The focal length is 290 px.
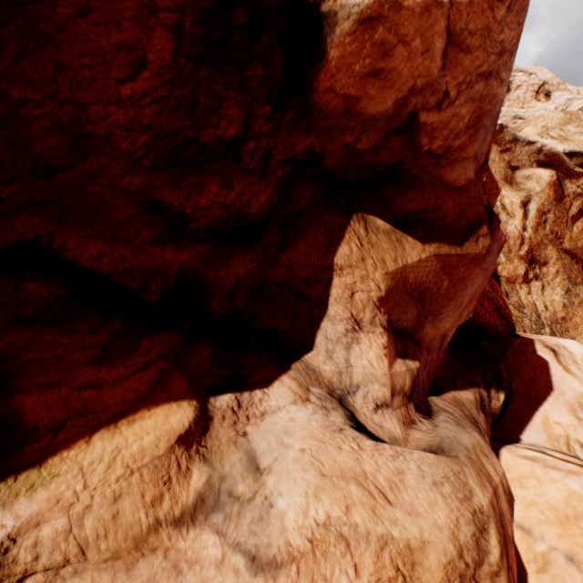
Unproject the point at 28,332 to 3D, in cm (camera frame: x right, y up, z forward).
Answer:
(-203, -32, 225)

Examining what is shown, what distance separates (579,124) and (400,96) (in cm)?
3153

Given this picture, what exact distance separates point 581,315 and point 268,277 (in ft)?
54.6

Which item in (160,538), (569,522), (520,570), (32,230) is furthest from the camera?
(569,522)

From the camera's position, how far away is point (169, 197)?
9.98 feet

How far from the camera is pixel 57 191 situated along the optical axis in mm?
2705

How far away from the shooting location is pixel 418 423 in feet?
11.0

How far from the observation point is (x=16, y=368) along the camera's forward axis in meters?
2.16

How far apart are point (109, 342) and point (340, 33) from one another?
3.70m

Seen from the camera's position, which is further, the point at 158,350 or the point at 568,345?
the point at 568,345

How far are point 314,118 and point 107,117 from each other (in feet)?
6.95

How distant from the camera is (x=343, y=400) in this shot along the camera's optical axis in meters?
2.97

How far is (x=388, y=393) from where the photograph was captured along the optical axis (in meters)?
3.18

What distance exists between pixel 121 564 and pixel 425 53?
540 centimetres

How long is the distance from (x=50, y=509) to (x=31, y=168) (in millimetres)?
2756

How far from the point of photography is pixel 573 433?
716cm

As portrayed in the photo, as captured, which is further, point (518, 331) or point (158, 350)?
point (518, 331)

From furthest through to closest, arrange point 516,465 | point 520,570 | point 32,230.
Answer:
point 516,465 > point 520,570 > point 32,230

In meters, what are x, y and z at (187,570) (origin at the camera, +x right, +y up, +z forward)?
(-0.72, -1.94, 2.02)

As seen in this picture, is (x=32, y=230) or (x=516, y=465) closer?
(x=32, y=230)

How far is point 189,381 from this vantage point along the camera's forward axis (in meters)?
2.52

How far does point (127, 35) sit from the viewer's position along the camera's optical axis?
2.54 m

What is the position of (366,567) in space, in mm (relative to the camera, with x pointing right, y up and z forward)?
(521, -1917, 2021)
